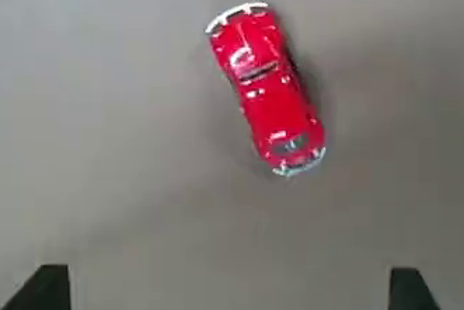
Operator: how far in front of the tool tip is the glossy red toy car at pixel (248, 42), along the approach
Report lengths in centimetres.
Robot: 19.9
Operator: In the gripper's own frame, what's the up/down move from the current aim to the glossy red toy car at pixel (248, 42) in centimetres? Positive means up.
Robot: 6.2
